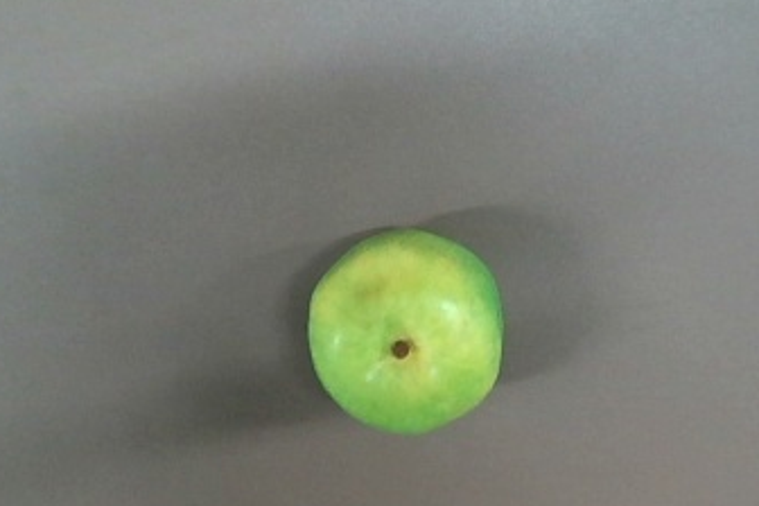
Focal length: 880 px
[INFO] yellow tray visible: no
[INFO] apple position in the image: 405,328
